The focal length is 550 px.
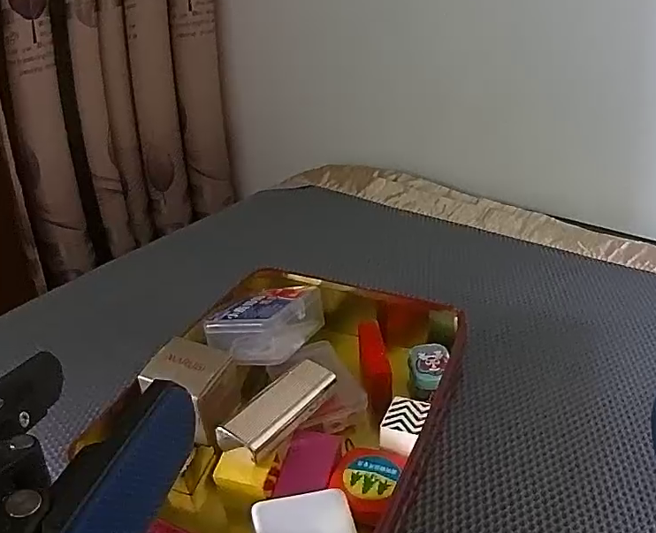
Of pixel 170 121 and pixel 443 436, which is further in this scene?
pixel 170 121

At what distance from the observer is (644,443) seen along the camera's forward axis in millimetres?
348

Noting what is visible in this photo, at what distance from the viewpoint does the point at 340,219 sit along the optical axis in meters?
0.667

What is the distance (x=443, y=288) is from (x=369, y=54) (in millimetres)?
379

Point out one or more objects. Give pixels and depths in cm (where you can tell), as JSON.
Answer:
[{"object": "white tile", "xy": [306, 522]}, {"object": "grey honeycomb mat", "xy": [603, 422], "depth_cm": 38.4}, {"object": "ribbed gold bar", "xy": [275, 407], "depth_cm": 37.7}]

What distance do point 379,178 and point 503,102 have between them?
193mm

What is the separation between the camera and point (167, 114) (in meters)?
0.929

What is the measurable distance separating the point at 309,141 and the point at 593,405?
62.8 cm

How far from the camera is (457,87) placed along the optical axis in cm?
67.0

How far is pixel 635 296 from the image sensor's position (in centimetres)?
51.2

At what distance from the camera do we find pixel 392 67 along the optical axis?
0.724m

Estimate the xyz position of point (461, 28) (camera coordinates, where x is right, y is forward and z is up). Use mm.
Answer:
(162, 632, 302)

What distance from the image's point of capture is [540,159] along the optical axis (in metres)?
0.643

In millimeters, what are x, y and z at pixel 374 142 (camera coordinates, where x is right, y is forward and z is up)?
(67, 797, 183)

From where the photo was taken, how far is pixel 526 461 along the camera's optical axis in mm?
368

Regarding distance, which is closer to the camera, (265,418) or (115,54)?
(265,418)

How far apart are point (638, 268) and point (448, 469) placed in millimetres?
355

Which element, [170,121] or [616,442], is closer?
[616,442]
